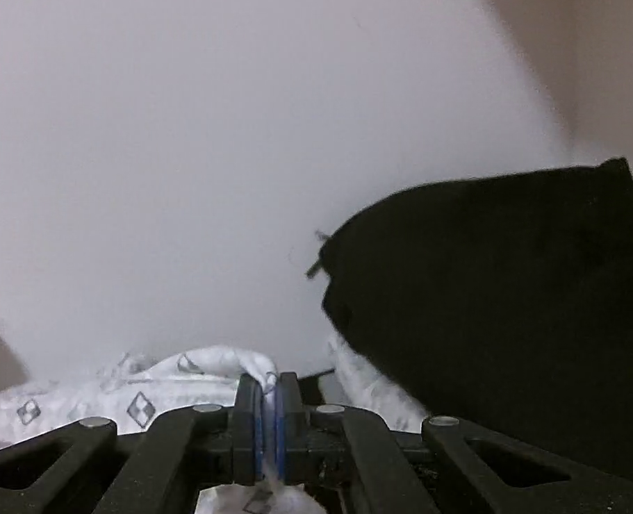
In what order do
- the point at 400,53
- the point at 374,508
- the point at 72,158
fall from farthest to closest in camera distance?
the point at 400,53, the point at 72,158, the point at 374,508

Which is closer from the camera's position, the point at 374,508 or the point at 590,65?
the point at 374,508

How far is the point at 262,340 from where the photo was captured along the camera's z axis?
1.417ft

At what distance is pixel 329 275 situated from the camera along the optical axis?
43.6 cm

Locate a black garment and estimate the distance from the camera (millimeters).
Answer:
(549, 311), 248 millimeters

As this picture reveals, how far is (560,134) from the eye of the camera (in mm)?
498

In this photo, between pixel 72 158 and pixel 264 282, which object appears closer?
pixel 72 158

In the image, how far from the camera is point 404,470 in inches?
2.91

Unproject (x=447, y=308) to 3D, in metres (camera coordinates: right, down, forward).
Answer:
(0.070, 0.027, 0.276)

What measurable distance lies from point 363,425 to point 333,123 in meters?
0.34

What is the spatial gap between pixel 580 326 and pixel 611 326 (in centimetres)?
1.7

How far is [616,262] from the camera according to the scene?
0.27 m

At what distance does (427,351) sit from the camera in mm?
270

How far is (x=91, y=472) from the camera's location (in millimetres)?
71

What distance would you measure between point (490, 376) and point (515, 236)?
0.388 ft

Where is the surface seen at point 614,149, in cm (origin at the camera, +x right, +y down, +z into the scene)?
(30.2, -10.6, 46.2)

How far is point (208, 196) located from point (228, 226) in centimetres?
2.8

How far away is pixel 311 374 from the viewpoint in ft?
1.51
